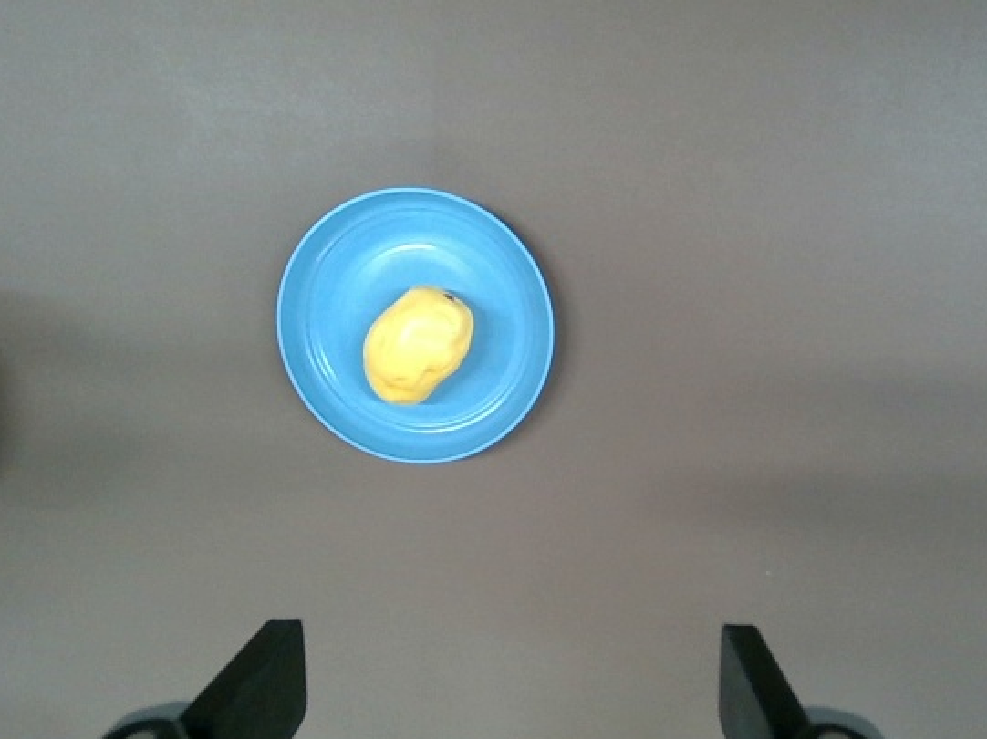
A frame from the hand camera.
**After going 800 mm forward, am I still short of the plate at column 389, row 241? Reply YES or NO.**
NO.

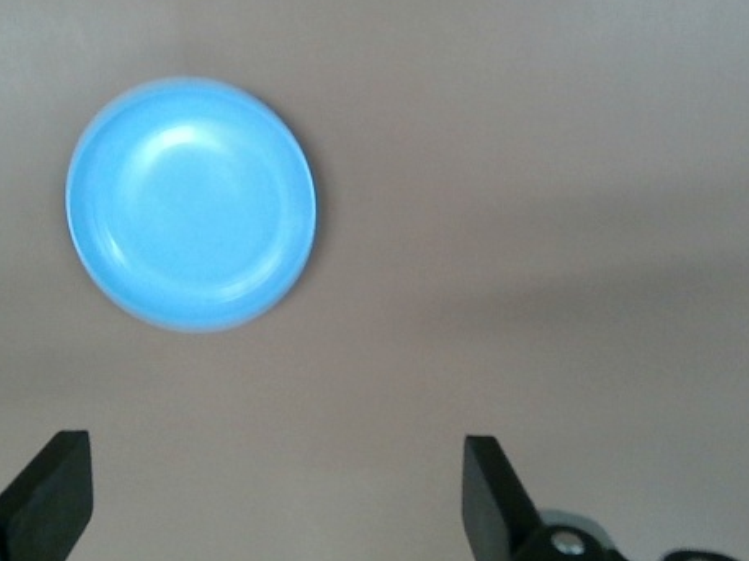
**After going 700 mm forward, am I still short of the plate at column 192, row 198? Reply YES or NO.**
NO.

